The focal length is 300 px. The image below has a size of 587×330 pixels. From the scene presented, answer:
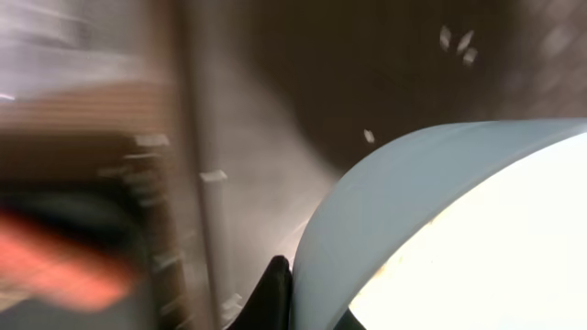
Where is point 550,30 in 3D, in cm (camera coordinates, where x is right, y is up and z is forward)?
(13.1, 6.9, 15.2)

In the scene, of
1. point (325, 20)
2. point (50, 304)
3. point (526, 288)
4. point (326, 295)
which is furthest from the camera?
point (50, 304)

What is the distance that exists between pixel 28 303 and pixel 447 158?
0.28 metres

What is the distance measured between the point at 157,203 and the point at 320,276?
0.478ft

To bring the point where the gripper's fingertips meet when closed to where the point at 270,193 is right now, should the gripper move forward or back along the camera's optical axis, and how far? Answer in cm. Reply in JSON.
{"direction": "forward", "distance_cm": 8.5}

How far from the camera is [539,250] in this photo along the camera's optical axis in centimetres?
10.5

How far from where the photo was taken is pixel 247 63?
0.523 feet

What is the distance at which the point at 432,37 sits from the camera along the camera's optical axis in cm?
15.4

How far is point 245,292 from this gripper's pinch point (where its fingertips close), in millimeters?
124

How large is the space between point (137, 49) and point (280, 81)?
7.8 centimetres

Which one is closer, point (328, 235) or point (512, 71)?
point (328, 235)

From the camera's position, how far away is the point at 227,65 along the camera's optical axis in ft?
0.52

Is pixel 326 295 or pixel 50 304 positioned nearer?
pixel 326 295

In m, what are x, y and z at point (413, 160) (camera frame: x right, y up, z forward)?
(0.031, 0.001, 0.078)

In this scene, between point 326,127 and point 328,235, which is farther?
point 326,127

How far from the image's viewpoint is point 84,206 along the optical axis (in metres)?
0.18

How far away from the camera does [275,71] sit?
160mm

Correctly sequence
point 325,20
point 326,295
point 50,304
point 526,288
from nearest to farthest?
point 326,295 < point 526,288 < point 325,20 < point 50,304

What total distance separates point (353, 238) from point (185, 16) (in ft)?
0.47

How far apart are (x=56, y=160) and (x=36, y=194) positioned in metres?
0.03

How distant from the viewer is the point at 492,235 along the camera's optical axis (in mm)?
107

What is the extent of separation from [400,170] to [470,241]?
56 millimetres

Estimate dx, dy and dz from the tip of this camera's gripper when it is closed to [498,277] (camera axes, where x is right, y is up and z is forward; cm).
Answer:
(7.8, -0.9, 1.6)

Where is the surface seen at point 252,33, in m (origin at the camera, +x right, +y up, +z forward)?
(-0.022, 0.069, 0.155)

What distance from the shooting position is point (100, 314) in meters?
0.21

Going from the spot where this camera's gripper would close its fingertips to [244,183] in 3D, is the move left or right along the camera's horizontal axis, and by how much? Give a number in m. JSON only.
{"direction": "left", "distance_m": 0.030}

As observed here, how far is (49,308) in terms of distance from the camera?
0.21 meters
